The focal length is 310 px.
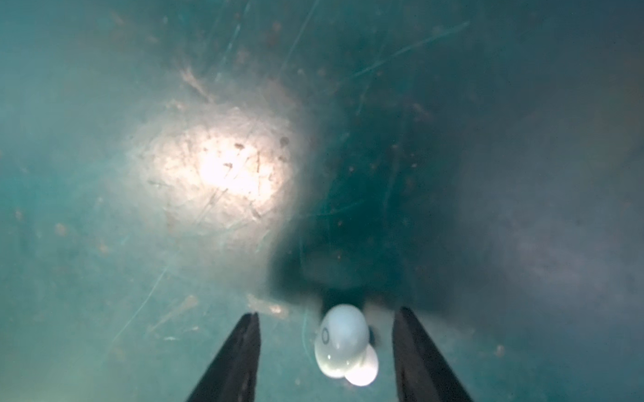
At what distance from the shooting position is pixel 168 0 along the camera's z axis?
0.076m

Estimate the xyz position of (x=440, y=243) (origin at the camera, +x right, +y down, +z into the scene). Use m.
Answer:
(0.037, 0.011, 0.099)

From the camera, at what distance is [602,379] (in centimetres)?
11.4

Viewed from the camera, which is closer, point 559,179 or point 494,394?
point 559,179

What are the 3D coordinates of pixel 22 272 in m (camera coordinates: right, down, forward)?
(-0.115, 0.025, 0.120)

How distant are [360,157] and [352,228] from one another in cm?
2.2

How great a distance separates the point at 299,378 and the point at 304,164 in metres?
0.082

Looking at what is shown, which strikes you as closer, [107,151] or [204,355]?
[107,151]

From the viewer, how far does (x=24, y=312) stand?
12.9cm

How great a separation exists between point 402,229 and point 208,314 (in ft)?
0.252

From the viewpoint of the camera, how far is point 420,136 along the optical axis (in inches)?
3.37

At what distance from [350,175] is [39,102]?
0.099 metres

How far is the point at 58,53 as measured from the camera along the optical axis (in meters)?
0.084

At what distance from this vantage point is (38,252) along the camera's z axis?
11.6cm

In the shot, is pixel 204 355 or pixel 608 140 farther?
pixel 204 355

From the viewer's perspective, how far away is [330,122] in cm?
8.6

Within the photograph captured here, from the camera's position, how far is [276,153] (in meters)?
0.091
